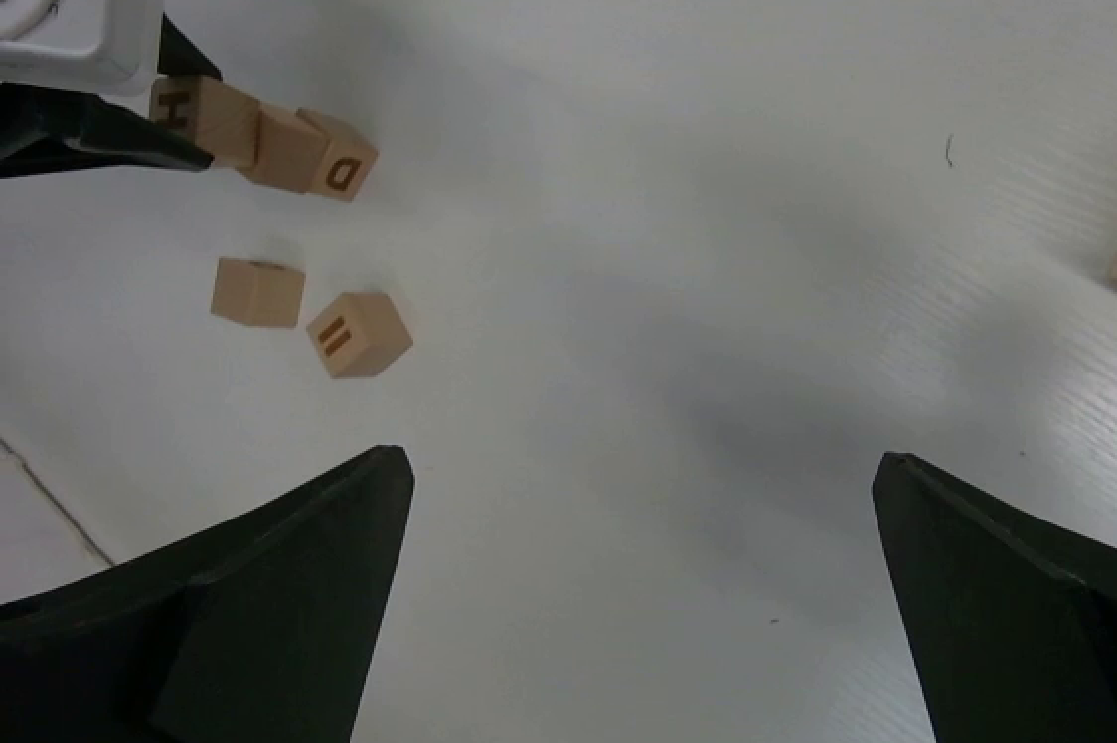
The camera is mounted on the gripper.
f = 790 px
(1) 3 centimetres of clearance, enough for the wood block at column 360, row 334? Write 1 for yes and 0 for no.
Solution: 0
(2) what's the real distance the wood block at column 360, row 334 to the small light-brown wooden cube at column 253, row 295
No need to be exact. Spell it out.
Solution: seven centimetres
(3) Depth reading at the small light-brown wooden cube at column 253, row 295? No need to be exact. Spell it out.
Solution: thirty-eight centimetres
